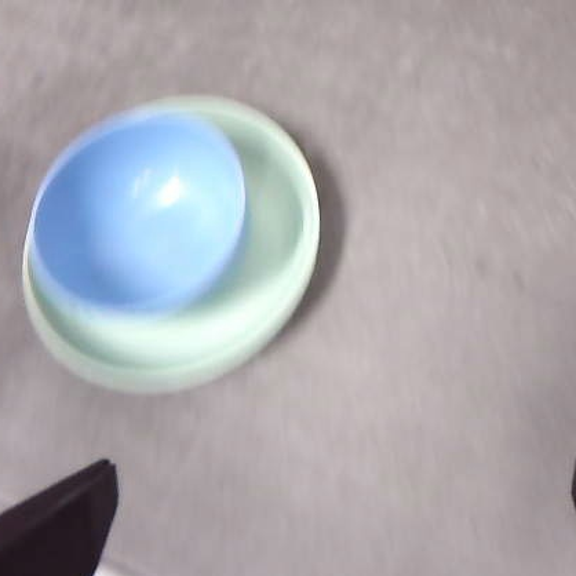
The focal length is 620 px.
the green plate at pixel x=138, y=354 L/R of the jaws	Left
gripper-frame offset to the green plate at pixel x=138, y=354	5.3 in to the left, 3.5 in down and 10.4 in forward
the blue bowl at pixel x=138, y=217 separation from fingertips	13.4 in
